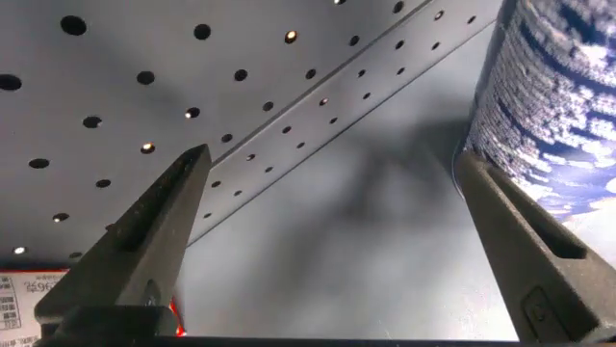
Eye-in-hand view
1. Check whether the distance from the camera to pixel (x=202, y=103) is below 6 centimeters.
no
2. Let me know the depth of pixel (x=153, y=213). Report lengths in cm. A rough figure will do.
9 centimeters
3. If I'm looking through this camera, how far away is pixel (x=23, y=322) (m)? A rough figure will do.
0.12 meters
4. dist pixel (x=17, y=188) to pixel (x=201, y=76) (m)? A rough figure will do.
0.08 meters
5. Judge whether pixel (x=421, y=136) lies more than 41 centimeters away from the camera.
no
